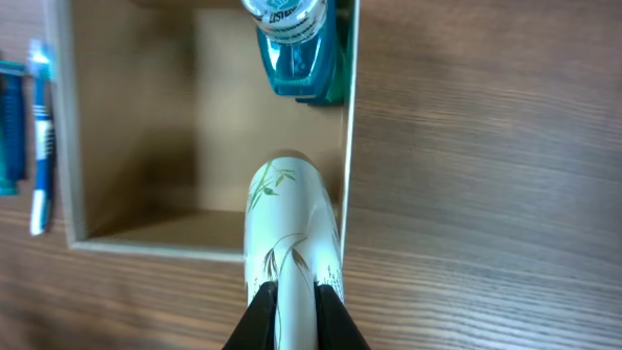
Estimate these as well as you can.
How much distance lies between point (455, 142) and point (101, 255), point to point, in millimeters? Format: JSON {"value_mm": 358}
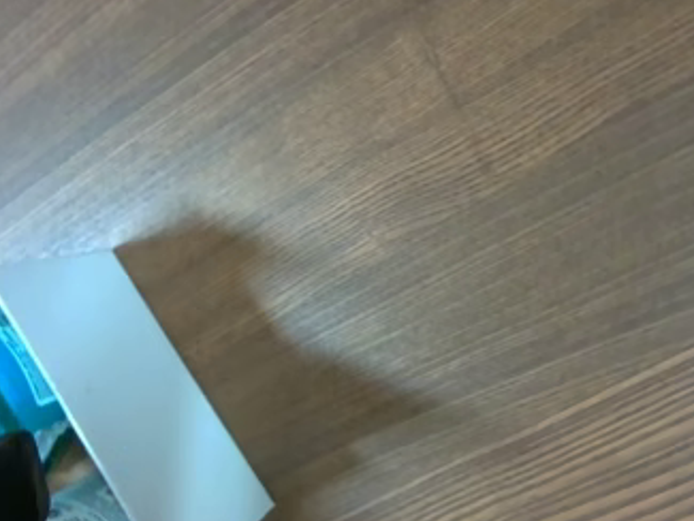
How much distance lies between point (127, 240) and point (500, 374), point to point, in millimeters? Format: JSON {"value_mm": 239}
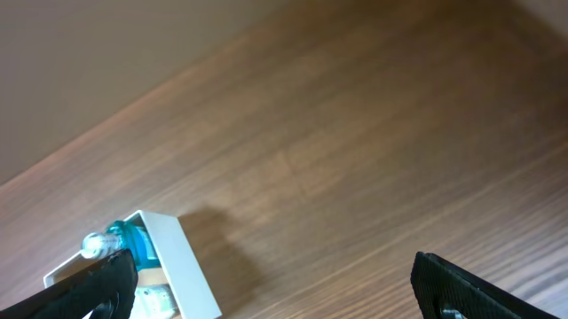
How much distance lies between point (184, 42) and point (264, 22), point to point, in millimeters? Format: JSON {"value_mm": 175}
